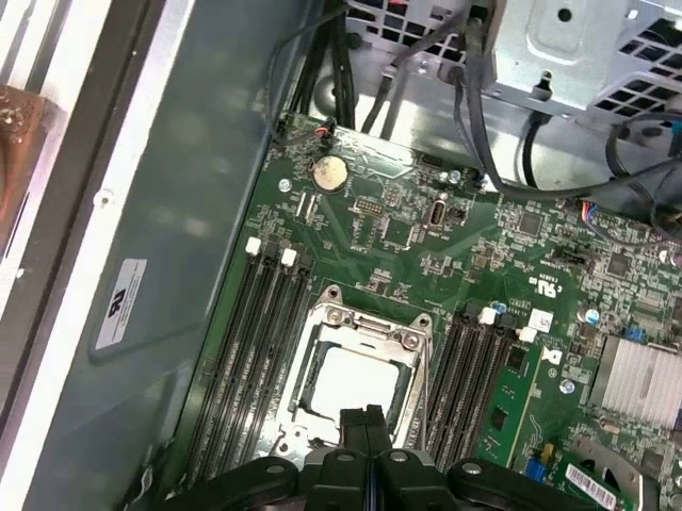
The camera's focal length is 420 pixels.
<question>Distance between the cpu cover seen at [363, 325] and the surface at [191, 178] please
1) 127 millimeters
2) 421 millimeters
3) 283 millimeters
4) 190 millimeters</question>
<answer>1)</answer>
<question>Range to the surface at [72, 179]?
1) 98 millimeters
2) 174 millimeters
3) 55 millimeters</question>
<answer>1)</answer>
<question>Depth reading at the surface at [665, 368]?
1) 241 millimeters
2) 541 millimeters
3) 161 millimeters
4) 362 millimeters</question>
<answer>1)</answer>
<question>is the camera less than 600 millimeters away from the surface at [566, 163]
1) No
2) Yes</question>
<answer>2)</answer>
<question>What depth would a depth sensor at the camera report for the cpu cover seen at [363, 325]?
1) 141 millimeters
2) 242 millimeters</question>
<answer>2)</answer>
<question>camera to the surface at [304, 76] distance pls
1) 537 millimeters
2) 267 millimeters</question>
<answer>2)</answer>
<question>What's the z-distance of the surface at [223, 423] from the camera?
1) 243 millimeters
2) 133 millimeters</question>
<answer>1)</answer>
